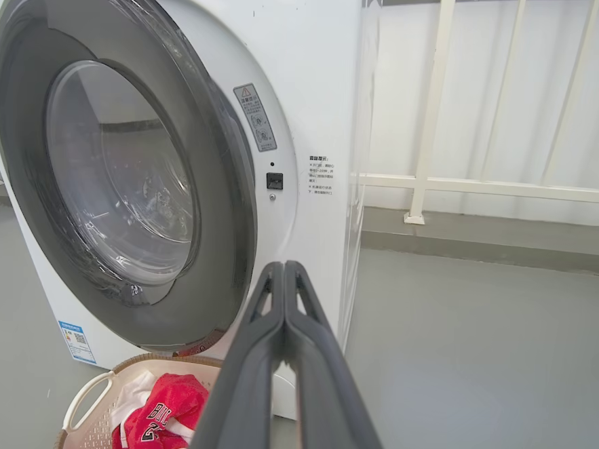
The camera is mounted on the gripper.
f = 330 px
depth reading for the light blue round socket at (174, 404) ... no light blue round socket in this image
